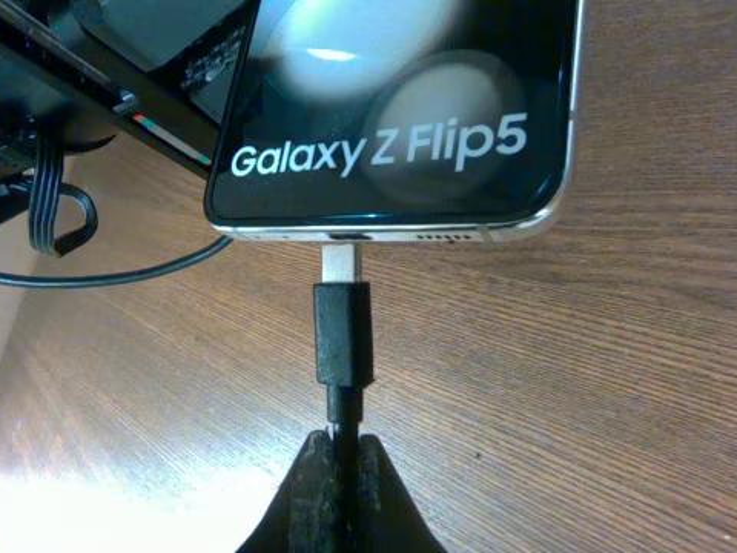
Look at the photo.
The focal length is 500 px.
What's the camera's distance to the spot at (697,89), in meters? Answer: about 0.188m
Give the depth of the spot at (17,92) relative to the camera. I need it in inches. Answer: about 5.6in
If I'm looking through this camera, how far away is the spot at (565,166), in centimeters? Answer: about 7.5cm
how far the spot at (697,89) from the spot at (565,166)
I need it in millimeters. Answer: about 156mm
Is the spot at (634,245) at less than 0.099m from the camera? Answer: nope
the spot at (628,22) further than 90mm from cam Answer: yep
